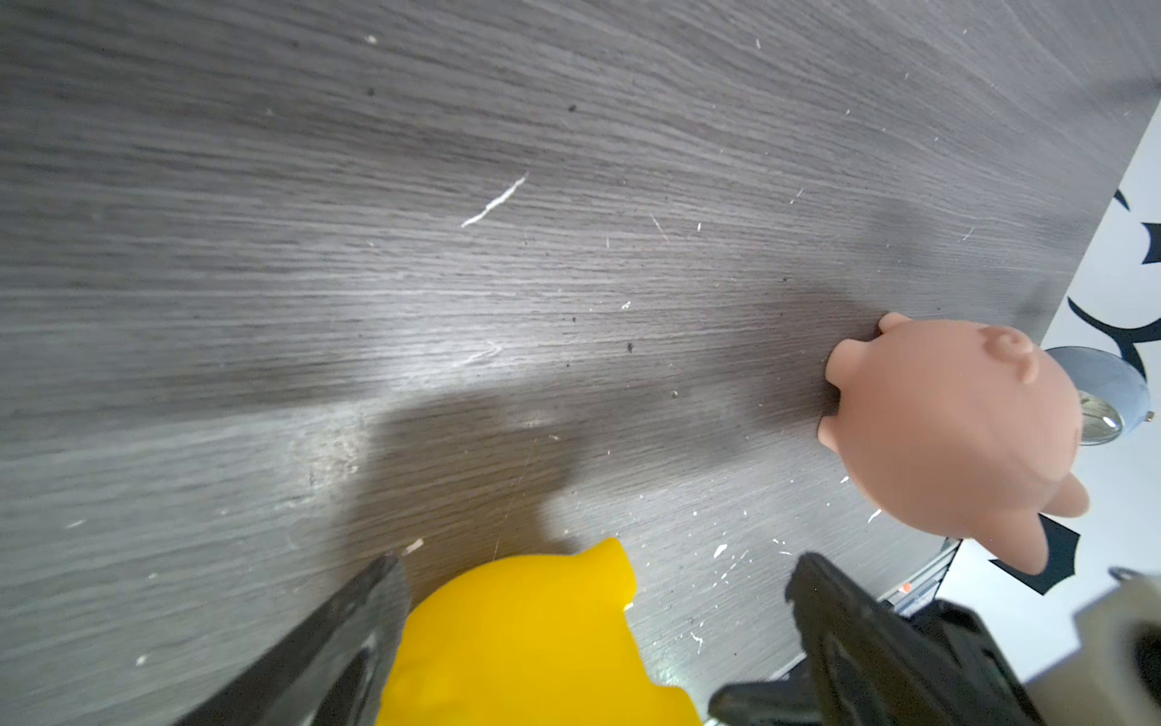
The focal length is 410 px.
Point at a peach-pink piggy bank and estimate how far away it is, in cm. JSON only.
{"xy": [953, 432], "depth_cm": 19.4}
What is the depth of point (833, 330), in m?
0.237
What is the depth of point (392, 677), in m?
0.116
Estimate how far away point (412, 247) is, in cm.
11.3
